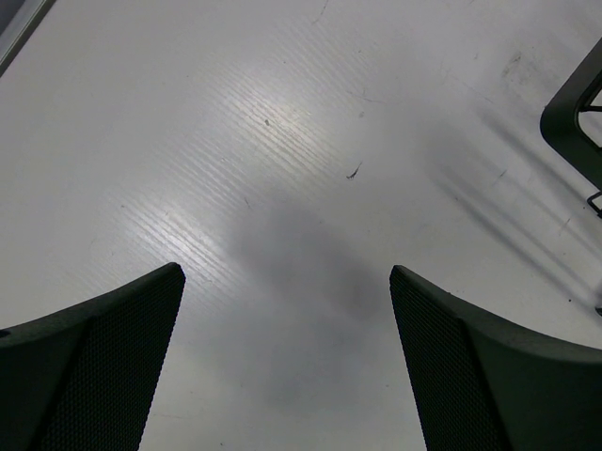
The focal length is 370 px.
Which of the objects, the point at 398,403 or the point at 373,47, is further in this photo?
the point at 398,403

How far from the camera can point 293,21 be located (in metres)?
0.247

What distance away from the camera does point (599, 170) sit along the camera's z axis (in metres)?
0.139

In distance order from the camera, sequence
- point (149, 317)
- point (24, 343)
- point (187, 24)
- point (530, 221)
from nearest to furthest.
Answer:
1. point (24, 343)
2. point (149, 317)
3. point (187, 24)
4. point (530, 221)

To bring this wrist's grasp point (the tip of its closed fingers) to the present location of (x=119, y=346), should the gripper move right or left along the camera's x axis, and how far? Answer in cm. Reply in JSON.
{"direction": "left", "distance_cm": 4.4}

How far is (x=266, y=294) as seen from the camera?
0.268 m

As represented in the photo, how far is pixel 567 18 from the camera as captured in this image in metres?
0.253

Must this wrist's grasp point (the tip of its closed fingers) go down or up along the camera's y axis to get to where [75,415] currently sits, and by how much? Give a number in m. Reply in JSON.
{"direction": "down", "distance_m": 0.025}

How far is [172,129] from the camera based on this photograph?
0.826ft

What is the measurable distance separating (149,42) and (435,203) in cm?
22.6

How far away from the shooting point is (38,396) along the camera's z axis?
7.1 centimetres

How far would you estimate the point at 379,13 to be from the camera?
24.8 cm

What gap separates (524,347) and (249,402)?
0.819 feet

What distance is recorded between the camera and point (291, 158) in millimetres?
257

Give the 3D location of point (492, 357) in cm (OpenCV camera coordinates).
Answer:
(3.6, 2.4, 6.8)

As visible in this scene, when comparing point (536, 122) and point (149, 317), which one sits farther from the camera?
point (536, 122)

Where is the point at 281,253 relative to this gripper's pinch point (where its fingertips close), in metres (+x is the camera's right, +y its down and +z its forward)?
(-0.007, 0.000, 0.115)

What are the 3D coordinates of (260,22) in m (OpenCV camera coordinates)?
(-0.027, -0.139, 0.246)

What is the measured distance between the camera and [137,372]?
0.111m

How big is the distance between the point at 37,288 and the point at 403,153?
0.279m

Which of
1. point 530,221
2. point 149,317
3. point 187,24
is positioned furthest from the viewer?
point 530,221

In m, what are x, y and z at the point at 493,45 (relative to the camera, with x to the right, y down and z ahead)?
(0.135, -0.127, 0.254)

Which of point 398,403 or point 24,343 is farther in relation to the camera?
point 398,403

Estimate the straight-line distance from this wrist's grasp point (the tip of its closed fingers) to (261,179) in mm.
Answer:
122

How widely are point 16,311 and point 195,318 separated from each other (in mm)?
128

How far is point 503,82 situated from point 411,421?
26.1 centimetres

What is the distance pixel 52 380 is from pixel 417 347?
96 mm
